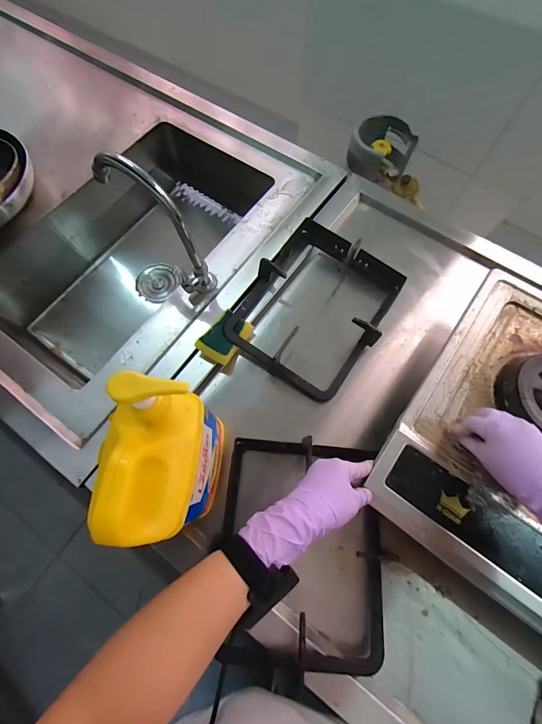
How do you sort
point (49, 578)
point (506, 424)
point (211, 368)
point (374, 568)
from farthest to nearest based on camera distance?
point (49, 578) > point (211, 368) > point (374, 568) > point (506, 424)

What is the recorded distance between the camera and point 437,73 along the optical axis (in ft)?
4.539

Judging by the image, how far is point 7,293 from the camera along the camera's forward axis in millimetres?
673

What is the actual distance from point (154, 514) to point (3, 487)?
125.5 centimetres

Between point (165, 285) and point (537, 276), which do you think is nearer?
point (537, 276)

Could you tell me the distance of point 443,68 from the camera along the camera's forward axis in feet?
4.483

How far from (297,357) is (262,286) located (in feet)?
0.505

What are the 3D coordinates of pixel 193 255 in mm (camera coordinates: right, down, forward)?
(-131, -181, 531)

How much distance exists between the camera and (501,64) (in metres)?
1.277

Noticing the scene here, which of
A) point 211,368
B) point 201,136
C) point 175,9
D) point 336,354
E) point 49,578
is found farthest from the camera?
point 175,9

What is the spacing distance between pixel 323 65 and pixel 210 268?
1.371 meters

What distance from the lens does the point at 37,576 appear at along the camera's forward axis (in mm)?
1149

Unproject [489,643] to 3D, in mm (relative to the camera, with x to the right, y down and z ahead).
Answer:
(298, 384, 427)

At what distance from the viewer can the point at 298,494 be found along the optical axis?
1.112 feet

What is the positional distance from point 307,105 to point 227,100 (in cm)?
45.0

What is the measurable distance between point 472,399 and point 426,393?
0.067m

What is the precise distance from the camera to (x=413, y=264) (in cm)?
62.9

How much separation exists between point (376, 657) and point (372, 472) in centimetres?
24.0

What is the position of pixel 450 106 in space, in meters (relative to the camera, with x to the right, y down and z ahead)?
(0.825, -1.172, 1.438)

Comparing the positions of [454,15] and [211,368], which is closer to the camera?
[211,368]

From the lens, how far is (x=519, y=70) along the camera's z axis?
1256 mm

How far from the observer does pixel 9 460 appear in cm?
112.6

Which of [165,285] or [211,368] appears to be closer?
[211,368]
